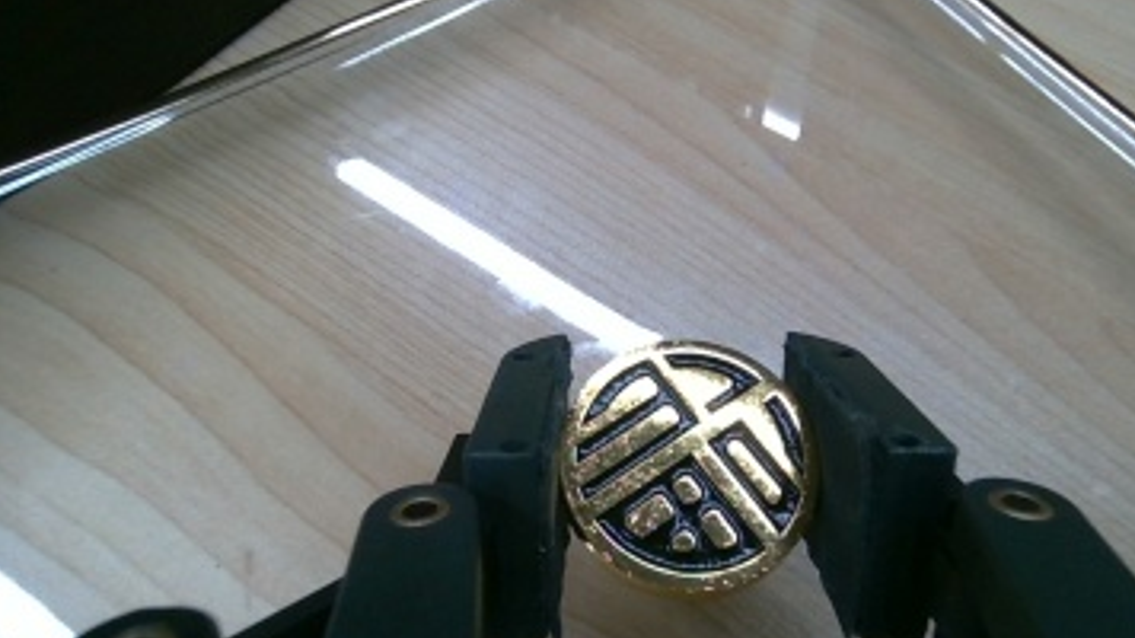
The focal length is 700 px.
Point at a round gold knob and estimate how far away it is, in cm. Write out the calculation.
Position in the image: (687, 473)
Edge pixels: (687, 342), (687, 591)
Span in the image = 591 - 342 = 249 px
Physical span ≈ 3.1 cm
Distance = focal length * physical span / span in the image = 700 * 3.1 / 249 = 8.7 cm
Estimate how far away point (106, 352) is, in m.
0.137
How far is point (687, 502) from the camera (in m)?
0.083
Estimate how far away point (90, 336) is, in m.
0.138
